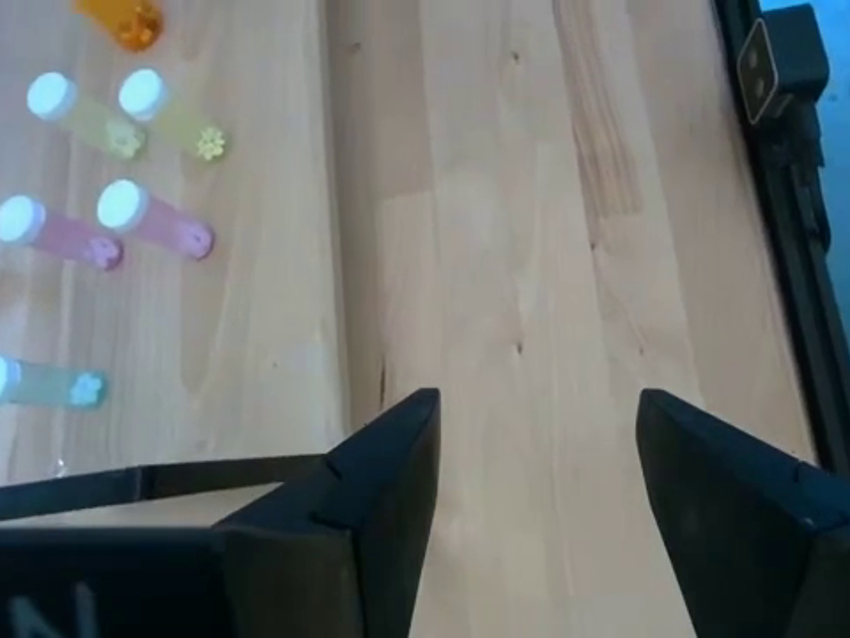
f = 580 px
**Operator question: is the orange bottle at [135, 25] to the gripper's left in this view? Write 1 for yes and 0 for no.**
1

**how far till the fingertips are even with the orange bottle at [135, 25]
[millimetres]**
341

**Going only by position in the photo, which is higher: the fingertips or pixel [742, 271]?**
pixel [742, 271]

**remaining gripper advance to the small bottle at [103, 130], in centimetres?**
28.4

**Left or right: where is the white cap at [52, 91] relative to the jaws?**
left

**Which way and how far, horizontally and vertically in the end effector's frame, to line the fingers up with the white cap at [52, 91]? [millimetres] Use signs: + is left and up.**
(260, 70)

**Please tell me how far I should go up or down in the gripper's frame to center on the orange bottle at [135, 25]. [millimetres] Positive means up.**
115

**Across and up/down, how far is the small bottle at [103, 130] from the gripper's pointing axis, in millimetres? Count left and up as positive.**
(254, 48)

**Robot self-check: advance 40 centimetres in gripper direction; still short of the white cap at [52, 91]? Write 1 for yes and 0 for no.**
0

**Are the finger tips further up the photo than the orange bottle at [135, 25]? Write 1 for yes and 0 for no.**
0

